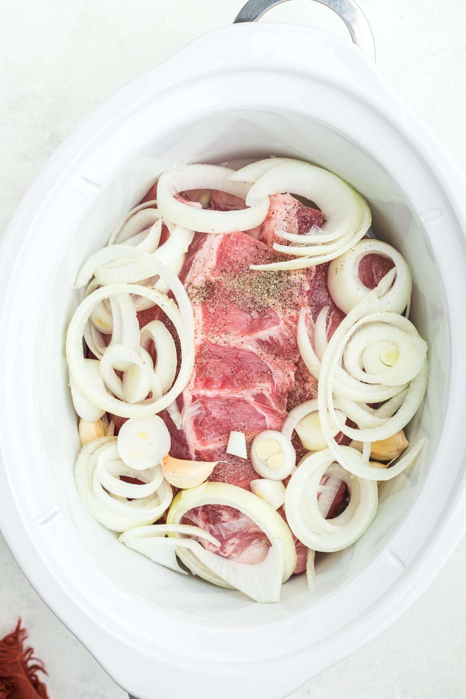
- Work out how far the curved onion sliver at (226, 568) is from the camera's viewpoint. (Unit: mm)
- 370mm
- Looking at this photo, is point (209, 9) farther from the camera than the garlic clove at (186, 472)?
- yes
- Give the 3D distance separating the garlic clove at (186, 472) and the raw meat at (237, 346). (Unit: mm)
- 75mm
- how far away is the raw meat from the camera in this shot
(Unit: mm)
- 370mm
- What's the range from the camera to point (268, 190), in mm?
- 377mm
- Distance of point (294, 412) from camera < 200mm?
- no
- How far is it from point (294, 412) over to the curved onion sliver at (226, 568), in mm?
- 95mm
